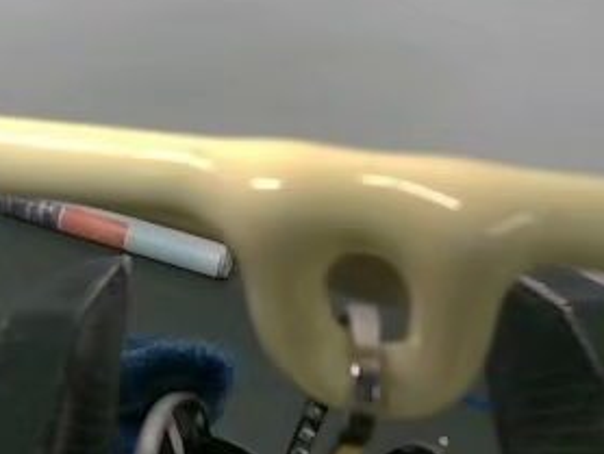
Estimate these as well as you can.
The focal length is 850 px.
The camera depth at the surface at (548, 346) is 0.08 metres.
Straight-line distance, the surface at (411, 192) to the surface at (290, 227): 0.01 metres.
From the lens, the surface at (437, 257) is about 0.07 metres away.
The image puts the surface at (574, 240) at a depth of 0.07 metres.
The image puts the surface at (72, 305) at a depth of 0.07 metres.
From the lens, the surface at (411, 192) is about 0.07 metres away.
